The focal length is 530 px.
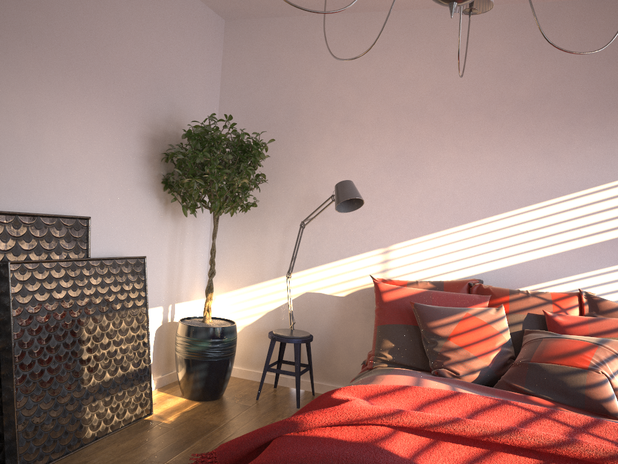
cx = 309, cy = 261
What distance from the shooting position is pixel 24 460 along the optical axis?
254 cm

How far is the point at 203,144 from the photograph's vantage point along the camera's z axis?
3443mm

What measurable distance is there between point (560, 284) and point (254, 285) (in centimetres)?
227

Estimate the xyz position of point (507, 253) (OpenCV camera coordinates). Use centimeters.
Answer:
(137, -6, 370)

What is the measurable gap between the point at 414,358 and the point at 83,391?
187cm

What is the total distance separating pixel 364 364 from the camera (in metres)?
3.57

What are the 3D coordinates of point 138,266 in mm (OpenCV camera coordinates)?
(-1077, 30, 3375)

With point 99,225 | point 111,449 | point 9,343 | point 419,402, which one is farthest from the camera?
point 99,225

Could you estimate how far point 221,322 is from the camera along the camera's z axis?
3927mm

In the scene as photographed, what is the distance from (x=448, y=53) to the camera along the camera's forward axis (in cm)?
379

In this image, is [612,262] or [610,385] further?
[612,262]

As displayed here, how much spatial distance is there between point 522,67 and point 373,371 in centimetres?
229

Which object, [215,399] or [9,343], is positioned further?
[215,399]

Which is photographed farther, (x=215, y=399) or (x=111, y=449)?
(x=215, y=399)

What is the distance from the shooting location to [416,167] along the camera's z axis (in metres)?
3.89

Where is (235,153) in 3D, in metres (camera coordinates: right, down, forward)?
(-0.51, -0.75, 3.72)

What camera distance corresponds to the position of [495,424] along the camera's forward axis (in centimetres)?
188

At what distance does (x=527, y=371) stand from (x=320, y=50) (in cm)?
278

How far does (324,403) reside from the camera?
235 cm

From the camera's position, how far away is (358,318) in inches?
160

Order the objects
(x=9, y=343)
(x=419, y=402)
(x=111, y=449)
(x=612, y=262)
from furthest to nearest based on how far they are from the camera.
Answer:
(x=612, y=262) → (x=111, y=449) → (x=9, y=343) → (x=419, y=402)

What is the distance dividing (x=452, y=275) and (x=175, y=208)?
2088mm

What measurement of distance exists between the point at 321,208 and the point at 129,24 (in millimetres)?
1811
